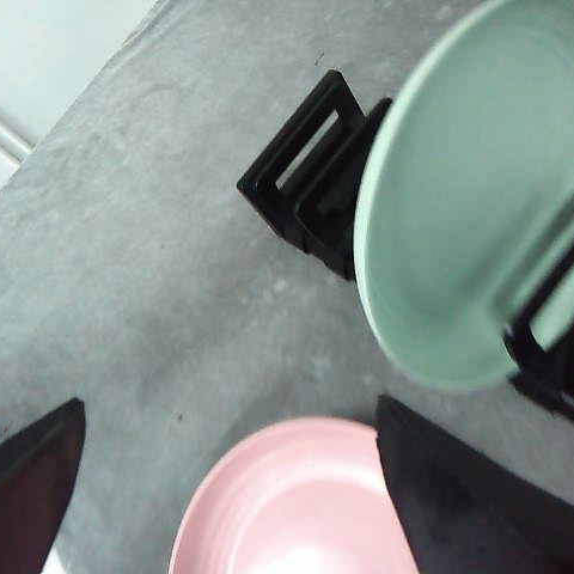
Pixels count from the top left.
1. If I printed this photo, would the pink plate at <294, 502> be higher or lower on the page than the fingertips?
lower
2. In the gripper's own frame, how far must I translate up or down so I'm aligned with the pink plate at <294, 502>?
down: 19.5 cm
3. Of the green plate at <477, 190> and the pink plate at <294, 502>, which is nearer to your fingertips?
the green plate
